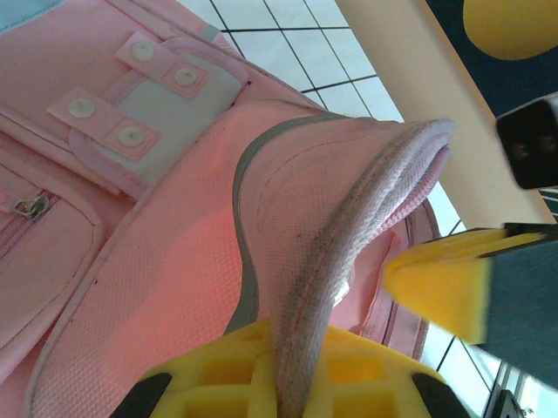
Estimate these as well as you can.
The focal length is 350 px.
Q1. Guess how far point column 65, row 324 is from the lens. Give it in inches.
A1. 6.9 inches from the camera.

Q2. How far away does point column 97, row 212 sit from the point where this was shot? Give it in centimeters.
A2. Maybe 21.4 centimeters.

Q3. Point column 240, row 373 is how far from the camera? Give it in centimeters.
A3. 7.2 centimeters or so.

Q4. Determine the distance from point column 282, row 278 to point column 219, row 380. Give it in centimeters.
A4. It comes to 2.4 centimeters.

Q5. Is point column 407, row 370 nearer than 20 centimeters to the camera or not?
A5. Yes

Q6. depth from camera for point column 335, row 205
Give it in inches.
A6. I'd estimate 2.9 inches.

